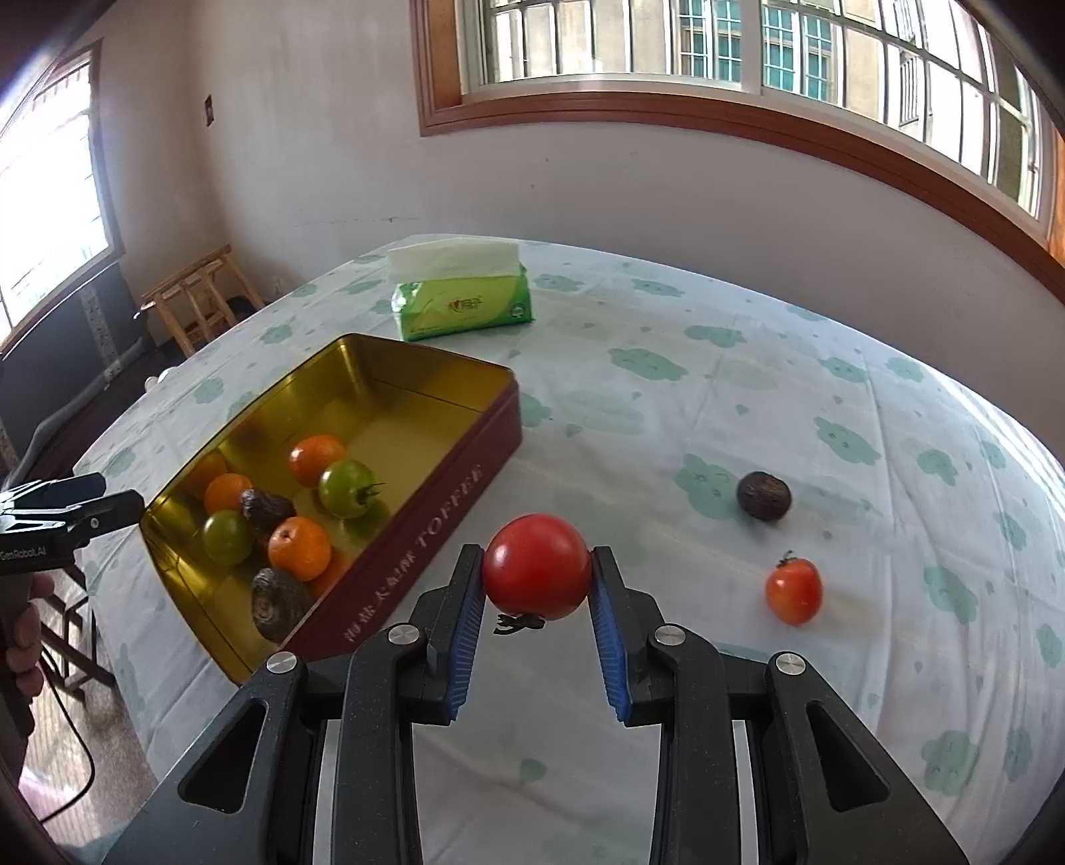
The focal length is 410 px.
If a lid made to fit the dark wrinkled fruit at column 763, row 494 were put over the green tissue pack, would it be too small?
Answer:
yes
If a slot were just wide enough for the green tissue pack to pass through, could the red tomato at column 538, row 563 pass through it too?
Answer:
yes
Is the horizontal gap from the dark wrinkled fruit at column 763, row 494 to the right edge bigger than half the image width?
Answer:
no
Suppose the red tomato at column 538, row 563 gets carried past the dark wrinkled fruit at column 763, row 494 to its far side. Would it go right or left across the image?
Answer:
right
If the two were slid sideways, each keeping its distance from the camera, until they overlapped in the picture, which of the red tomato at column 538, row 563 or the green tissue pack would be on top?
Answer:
the red tomato
